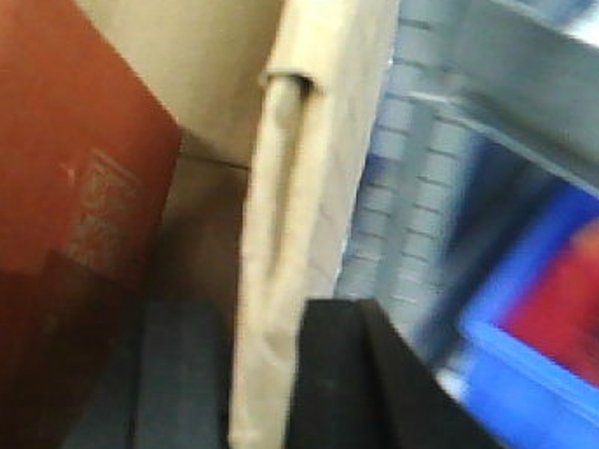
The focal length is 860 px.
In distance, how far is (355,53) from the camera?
0.108 meters

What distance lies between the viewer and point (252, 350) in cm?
8.7

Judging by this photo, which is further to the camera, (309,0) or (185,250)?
(185,250)

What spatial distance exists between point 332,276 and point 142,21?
151 millimetres

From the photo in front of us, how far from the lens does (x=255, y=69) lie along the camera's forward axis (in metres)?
0.292

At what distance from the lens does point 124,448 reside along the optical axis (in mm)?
87

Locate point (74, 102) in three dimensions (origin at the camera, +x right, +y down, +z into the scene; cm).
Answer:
(-4.8, -2.6, 17.8)

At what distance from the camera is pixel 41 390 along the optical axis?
0.660 feet

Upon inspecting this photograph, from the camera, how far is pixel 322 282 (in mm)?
156

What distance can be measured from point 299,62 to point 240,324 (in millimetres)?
28

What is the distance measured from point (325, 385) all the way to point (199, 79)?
0.674ft

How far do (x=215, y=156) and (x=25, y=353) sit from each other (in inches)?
4.75

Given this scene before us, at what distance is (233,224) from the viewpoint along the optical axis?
28.0 centimetres

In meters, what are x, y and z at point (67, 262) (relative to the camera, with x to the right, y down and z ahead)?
(-0.052, 0.009, 0.193)

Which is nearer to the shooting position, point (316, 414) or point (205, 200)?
point (316, 414)

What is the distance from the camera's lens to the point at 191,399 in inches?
3.65

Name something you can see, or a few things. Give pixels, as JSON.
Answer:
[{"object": "steel shelf", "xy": [598, 130]}]

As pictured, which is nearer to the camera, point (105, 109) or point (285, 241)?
point (285, 241)
